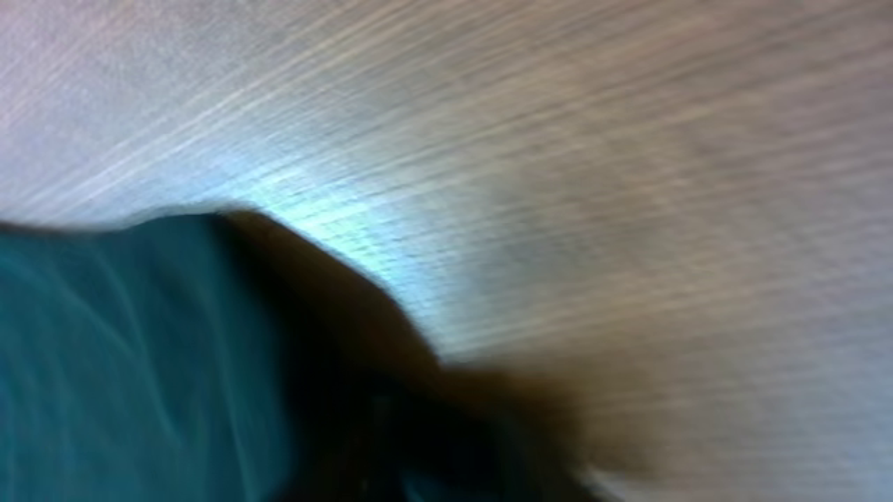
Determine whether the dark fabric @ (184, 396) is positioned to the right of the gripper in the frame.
no
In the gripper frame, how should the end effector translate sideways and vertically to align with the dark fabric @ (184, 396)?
left: 7.8 centimeters and down: 2.6 centimeters
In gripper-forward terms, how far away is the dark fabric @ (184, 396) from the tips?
approx. 3.3 centimeters
